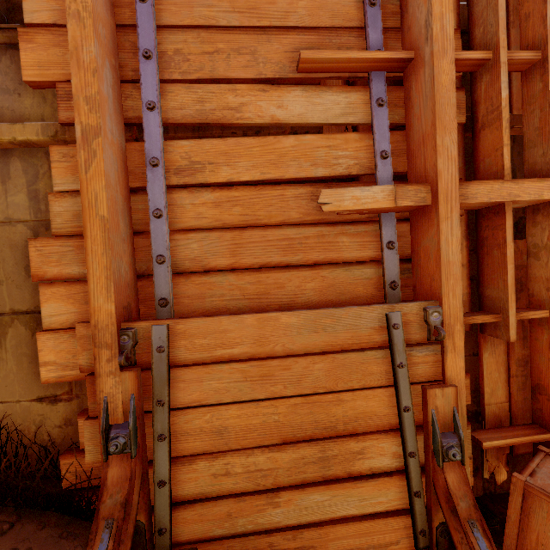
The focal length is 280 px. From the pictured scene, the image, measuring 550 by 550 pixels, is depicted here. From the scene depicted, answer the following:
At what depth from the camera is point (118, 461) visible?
1448 millimetres

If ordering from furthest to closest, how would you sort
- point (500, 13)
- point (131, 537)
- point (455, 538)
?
point (500, 13)
point (455, 538)
point (131, 537)

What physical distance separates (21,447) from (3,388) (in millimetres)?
434

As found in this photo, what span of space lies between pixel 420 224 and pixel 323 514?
6.31 ft

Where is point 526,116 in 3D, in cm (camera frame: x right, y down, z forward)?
(181, -114, 198)

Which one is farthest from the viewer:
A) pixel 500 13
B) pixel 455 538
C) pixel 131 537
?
pixel 500 13

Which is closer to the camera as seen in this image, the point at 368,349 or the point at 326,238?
the point at 368,349

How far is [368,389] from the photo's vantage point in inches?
66.1

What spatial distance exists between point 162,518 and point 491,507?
2.42 meters

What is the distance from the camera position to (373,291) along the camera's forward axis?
6.38 feet

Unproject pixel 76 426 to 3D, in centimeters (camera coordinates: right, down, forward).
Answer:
(-140, 107, 194)

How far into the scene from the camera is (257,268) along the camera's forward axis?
2.02 metres

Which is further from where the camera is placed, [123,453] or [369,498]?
[369,498]

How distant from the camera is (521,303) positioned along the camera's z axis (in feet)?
6.88

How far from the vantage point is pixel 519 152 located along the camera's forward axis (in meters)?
2.18

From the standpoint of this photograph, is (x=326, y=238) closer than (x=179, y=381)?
No

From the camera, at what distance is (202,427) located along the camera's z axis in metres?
1.60

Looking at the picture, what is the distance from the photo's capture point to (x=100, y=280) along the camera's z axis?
4.84 ft

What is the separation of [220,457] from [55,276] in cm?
152

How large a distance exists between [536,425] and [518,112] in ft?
7.69

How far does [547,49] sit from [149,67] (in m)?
2.60

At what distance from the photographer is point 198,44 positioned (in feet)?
5.87

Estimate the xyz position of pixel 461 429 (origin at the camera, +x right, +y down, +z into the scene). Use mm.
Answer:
(1106, 913, 1628)
